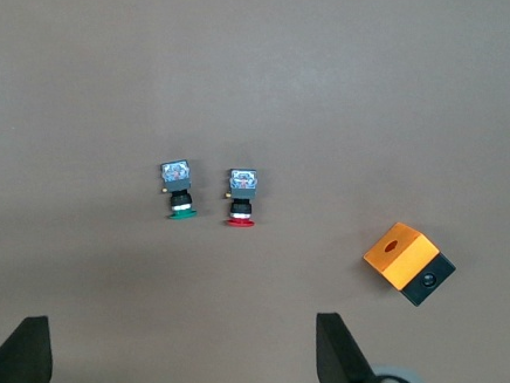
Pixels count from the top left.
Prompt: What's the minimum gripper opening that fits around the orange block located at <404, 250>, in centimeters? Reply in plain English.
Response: Side to side, the width of the orange block located at <404, 250> is about 7.1 cm.

